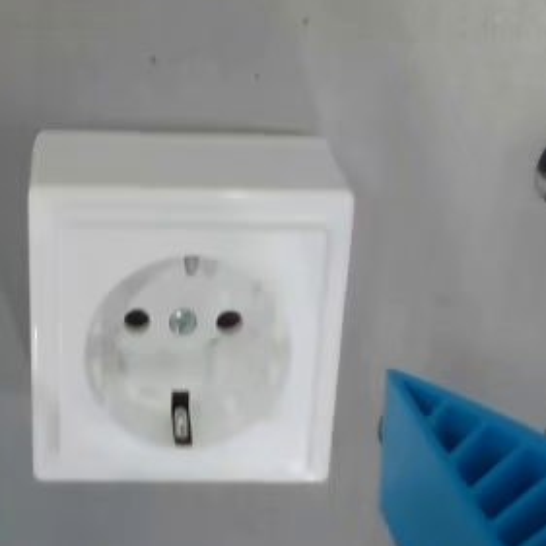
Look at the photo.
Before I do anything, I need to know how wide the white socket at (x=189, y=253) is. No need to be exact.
Close to 6 cm.
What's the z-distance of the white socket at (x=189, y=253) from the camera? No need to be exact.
Looks like 22 cm.
